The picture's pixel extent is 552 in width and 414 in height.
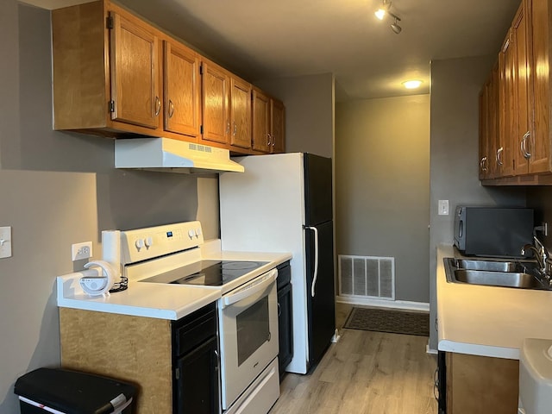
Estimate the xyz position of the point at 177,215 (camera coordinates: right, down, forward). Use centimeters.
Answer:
(-65, 5, 276)

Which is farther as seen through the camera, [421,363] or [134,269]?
[421,363]

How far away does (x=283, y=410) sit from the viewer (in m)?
2.58

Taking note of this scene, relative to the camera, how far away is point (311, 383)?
2924 millimetres

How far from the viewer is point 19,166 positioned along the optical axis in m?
1.71

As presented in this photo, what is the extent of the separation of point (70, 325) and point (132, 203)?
0.73 metres

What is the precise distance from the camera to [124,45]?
6.12 feet

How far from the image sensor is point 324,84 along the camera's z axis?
3713 mm

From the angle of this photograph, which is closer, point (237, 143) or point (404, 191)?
point (237, 143)

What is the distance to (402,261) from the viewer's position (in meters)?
4.71

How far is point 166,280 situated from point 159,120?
0.84 m

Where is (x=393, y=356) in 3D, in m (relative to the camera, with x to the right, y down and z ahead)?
(0.95, 1.20, 3.37)

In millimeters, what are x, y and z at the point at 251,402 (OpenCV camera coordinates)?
(-135, 1076, 2305)

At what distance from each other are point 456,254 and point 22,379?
2.56 m

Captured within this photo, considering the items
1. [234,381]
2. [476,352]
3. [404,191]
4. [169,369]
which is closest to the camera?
[476,352]

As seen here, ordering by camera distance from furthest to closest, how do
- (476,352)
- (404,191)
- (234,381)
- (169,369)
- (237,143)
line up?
(404,191) → (237,143) → (234,381) → (169,369) → (476,352)

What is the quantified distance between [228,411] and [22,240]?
4.03ft

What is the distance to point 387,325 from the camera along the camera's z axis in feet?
13.6

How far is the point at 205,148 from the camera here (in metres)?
2.46

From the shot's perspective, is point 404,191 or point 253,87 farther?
point 404,191

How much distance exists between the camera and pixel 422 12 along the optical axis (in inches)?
96.5

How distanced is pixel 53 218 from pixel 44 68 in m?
0.66

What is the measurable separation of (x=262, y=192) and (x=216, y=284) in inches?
42.8
